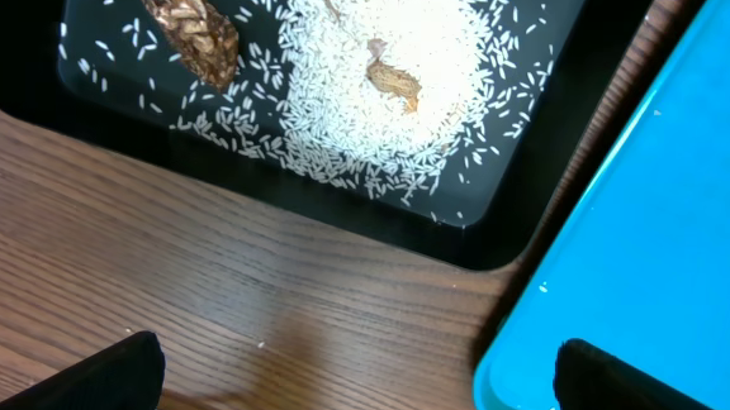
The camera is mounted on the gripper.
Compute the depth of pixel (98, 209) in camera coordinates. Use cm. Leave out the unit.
23.8

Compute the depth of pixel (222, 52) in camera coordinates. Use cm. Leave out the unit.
18.5

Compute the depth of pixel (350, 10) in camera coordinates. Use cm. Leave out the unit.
20.5

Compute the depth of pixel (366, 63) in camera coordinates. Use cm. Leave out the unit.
21.1

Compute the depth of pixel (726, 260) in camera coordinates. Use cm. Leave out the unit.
25.3

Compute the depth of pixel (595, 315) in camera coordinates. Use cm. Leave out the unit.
26.2

